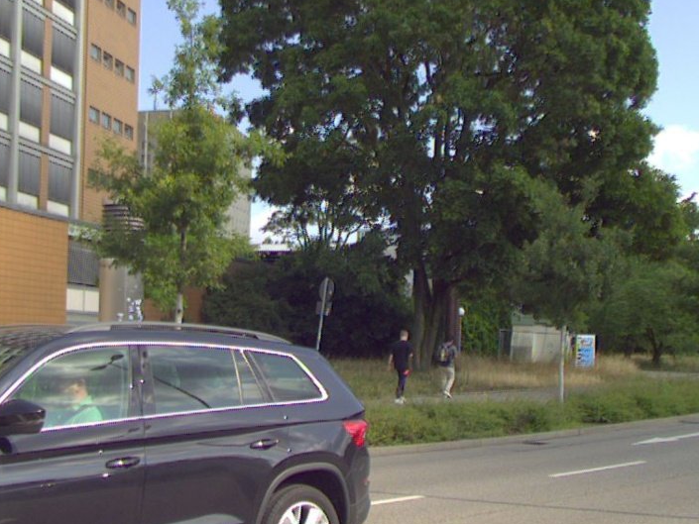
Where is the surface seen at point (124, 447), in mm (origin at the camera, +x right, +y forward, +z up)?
(-1169, 4953, -921)

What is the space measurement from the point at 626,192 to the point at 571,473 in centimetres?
2306

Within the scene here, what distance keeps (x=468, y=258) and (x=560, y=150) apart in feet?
13.6

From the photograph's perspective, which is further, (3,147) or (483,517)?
(3,147)

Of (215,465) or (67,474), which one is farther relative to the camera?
(215,465)

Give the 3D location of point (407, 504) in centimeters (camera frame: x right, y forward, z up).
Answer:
(58, 1008, -239)

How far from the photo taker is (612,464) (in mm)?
14755

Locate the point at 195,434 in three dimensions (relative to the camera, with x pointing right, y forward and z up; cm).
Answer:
(-85, 532, -91)

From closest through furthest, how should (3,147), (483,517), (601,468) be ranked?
(483,517) → (601,468) → (3,147)

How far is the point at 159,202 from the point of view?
12.9 m

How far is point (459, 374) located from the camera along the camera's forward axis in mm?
34001

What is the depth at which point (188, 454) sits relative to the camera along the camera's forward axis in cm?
518

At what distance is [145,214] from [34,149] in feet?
136

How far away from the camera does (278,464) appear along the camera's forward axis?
5.71 m

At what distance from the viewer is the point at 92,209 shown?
13100 mm

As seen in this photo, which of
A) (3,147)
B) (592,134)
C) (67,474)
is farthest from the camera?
(3,147)

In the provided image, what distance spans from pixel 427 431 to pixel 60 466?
12941 millimetres

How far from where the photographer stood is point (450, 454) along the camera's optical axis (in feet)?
50.9

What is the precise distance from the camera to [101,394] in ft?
17.5

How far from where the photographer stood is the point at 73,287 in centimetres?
3114

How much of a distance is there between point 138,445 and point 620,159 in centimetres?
3009

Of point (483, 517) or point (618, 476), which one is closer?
point (483, 517)

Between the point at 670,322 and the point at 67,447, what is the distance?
65494 mm
